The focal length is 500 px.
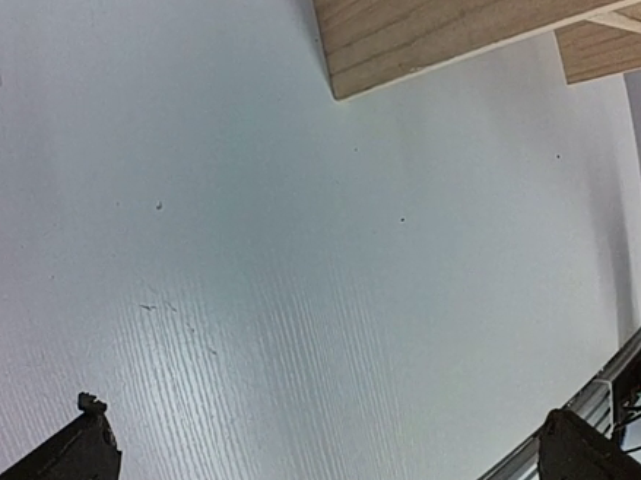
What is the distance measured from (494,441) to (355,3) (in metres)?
0.440

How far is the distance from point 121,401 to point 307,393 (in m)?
0.134

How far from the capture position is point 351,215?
1.231 feet

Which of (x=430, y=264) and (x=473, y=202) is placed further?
(x=473, y=202)

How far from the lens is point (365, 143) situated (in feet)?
1.259

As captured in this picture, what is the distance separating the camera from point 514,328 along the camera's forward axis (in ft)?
1.615

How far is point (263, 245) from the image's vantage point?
0.335 metres

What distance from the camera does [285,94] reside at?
344mm

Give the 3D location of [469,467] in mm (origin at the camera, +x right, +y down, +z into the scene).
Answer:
(148, 234, 456)

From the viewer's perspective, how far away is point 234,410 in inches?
12.64

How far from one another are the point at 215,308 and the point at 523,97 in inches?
16.06

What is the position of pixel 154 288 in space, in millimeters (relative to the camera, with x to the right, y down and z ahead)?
(-102, 31, 293)

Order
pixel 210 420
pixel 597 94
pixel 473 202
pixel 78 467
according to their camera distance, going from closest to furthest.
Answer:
pixel 78 467
pixel 210 420
pixel 473 202
pixel 597 94

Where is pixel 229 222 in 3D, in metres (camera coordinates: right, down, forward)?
(-0.059, -0.011, 0.321)

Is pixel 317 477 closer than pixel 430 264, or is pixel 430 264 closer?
pixel 317 477

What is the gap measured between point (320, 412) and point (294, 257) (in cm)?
11.9

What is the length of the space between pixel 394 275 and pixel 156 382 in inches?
8.00

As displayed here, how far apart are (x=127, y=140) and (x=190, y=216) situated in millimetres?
62

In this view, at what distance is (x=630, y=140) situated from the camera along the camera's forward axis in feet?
2.267

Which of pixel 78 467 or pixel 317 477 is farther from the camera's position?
pixel 317 477

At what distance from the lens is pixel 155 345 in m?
0.293

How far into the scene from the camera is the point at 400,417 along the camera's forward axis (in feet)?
1.320

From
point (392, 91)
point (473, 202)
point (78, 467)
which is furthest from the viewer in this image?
point (473, 202)
